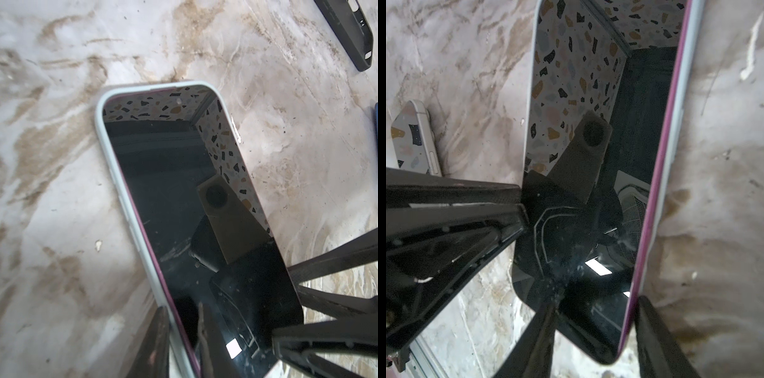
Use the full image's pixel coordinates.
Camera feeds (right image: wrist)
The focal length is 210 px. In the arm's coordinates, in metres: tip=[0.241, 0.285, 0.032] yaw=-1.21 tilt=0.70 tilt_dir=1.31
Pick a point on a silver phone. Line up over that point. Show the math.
Silver phone: at (412, 137)
Spot straight below the gripper: (594, 307)
Gap right in the picture ≈ -0.184 m
Gap up in the picture ≈ 0.083 m
Picture right, in the arm's axes = (cos(yaw), sin(yaw)) = (cos(-1.21), sin(-1.21)) = (0.353, -0.936)
Picture up, in the arm's axes = (-sin(yaw), cos(yaw)) = (0.936, 0.353)
Move = gap right × picture right + gap up × picture up = -0.184 × (0.353, -0.936) + 0.083 × (0.936, 0.353) = (0.013, 0.202) m
New position = tip + move = (0.241, 0.285) + (0.013, 0.202) = (0.254, 0.487) m
Distance to move = √(0.013² + 0.202²) = 0.202 m
Lined up to begin with (within 0.02 m)? 0.202 ≥ 0.02, so no
